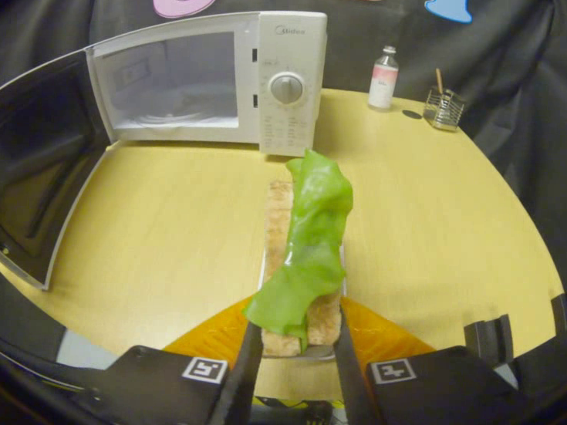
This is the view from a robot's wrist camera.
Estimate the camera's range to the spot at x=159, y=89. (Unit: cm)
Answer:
I'd estimate 33.6 cm.
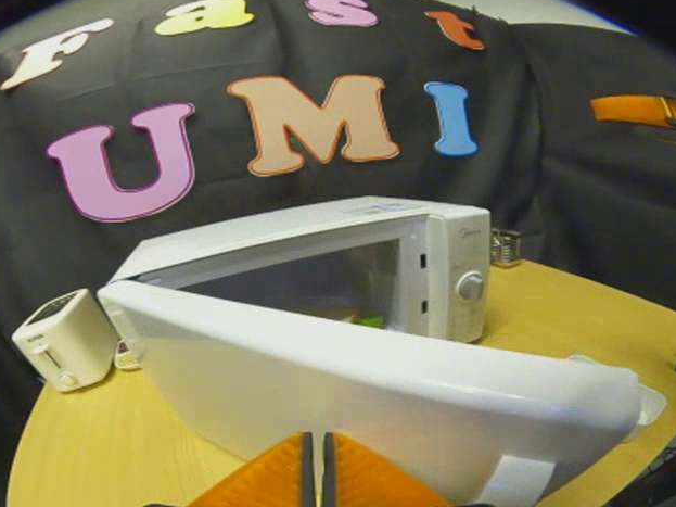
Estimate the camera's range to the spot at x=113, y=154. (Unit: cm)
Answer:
I'd estimate 55.0 cm.
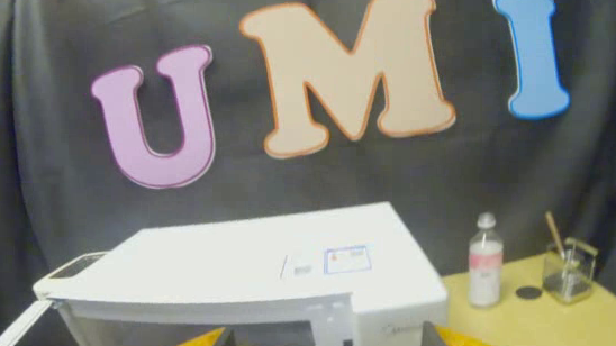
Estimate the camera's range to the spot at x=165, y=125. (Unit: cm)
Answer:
I'd estimate 70.7 cm.
